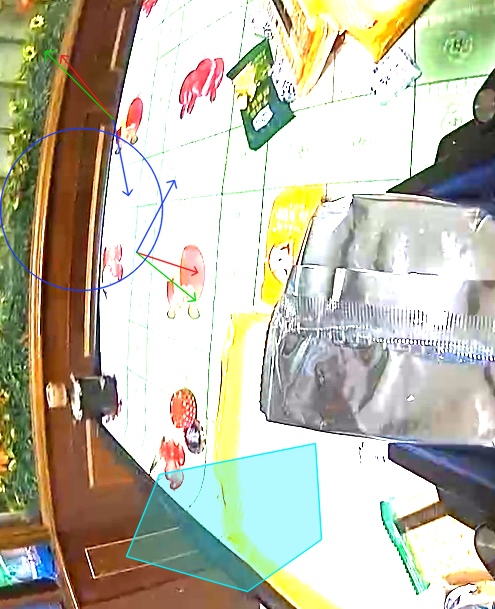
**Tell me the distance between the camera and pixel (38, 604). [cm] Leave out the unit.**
116.5

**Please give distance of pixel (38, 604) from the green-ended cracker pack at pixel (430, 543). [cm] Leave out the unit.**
150.7

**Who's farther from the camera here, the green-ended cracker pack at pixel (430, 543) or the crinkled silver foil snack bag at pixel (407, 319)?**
green-ended cracker pack

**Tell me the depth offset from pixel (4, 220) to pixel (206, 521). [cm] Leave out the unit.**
-78.2

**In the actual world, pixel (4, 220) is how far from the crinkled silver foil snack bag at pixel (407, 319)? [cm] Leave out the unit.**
132.2

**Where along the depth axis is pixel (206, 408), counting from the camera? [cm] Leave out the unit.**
41.6

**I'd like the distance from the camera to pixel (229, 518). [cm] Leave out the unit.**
33.3

